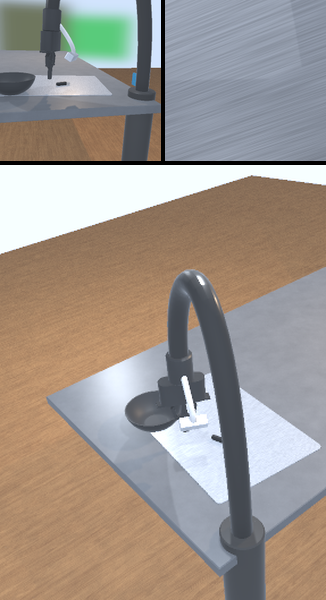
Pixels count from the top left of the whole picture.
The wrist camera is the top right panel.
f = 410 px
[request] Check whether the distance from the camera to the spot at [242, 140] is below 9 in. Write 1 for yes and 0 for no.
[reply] 1
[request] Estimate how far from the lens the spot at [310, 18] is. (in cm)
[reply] It's 11.8 cm away.
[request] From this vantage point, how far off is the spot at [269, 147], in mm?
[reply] Depth: 139 mm.
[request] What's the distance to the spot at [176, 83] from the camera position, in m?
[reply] 0.122 m.
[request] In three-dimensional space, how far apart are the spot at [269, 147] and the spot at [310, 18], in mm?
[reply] 46 mm
